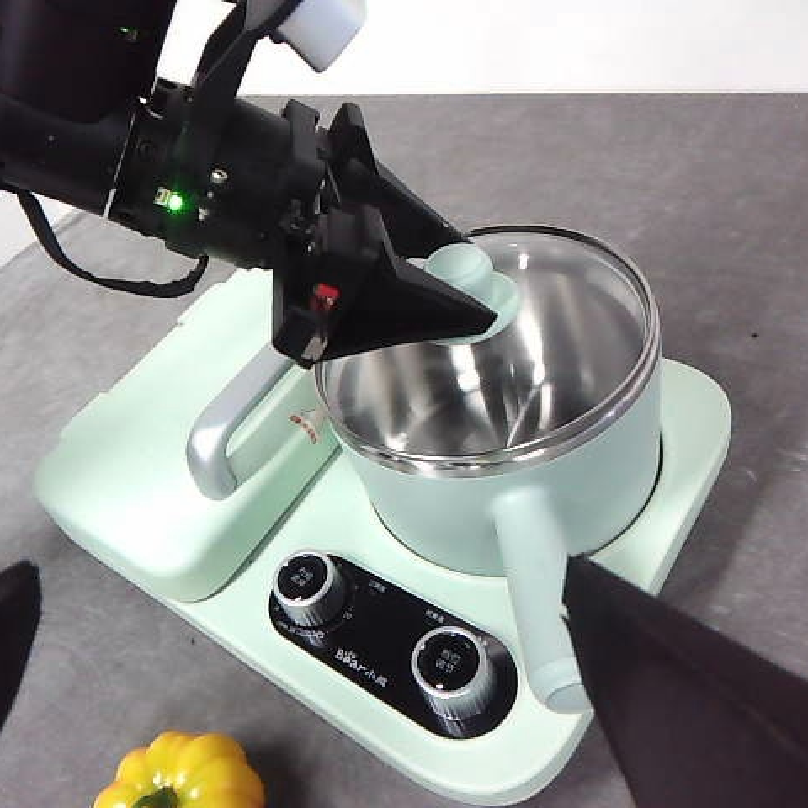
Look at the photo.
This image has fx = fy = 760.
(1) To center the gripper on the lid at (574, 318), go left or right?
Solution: Confirmed: right.
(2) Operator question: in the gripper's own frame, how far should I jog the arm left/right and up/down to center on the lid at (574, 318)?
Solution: It's 12.9 cm to the right and 2.2 cm down in the gripper's frame.
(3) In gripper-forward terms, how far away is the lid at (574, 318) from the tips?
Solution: Looks like 24.6 cm.
